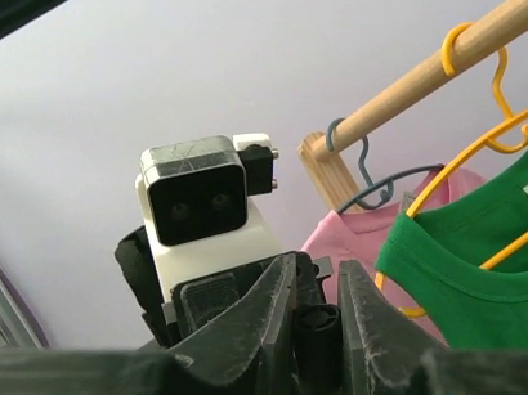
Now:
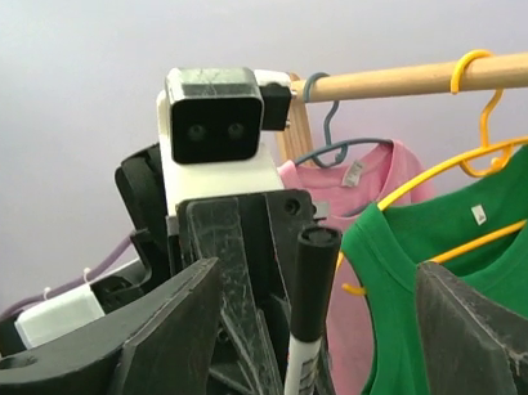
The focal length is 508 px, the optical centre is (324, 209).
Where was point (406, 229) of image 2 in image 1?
[452, 232]
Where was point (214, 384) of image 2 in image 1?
moved
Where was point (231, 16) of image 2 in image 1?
[254, 104]
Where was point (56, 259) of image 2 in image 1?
hidden
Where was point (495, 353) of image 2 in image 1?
on the gripper
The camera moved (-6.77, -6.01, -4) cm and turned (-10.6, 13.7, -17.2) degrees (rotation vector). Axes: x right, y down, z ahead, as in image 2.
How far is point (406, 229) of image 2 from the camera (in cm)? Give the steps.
In image 1: (452, 232)
Lens distortion: small
Without the rotation = (452, 232) rotated by (10.6, -13.7, 17.2) degrees = (331, 157)
Shift in x = 331 - 406 = -75 px
Pixels from centre = 331 - 324 = 7 px
Depth = (focal length * move right - pixels from centre * move ahead) / shift = (508 * (-6.77) - 7 * (-4)) / (-75) = (-3439.16 - (-28)) / (-75) = -3411.16 / (-75) = 45.5 cm
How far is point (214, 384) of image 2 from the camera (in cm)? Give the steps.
In image 1: it moved, so can't triangulate
Estimated depth ~ 22.3 cm
